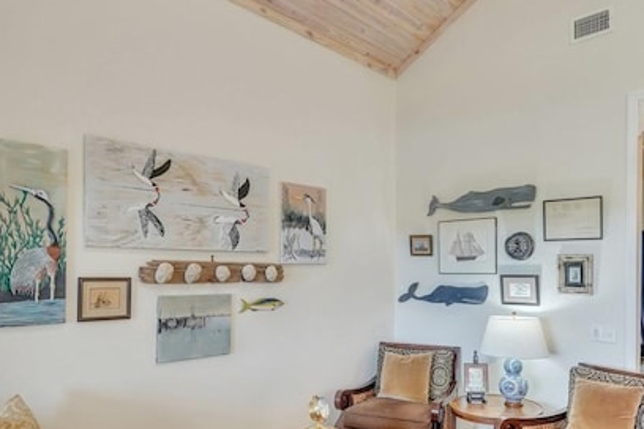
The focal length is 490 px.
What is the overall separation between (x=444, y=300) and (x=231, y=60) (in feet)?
8.13

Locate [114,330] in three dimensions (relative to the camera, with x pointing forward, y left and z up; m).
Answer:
(2.85, 1.15, -0.66)

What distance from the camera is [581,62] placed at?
3566mm

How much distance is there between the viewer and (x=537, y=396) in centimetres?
349

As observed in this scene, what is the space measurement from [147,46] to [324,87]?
1.45 meters

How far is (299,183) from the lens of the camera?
12.6 feet

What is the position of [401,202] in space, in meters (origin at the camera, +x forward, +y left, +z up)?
(4.60, -0.76, 0.10)

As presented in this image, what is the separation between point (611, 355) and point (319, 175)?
253cm

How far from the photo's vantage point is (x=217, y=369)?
10.7 ft

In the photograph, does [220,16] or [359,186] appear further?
[359,186]

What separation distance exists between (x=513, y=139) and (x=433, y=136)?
773 mm

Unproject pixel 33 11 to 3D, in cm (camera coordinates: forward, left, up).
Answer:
(275, 142, 100)

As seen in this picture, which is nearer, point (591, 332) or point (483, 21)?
point (591, 332)

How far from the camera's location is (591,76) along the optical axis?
11.5ft

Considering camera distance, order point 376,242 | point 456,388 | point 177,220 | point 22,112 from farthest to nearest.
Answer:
1. point 376,242
2. point 456,388
3. point 177,220
4. point 22,112

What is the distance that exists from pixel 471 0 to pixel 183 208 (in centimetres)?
297

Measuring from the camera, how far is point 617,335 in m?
3.13

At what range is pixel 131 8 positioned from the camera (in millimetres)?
3098

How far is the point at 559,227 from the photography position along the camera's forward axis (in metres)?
3.50

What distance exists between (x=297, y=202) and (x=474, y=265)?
60.8 inches

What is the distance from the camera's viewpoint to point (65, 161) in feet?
9.03

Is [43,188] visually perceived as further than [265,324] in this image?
No

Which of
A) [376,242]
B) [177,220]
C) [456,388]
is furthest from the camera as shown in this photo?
[376,242]
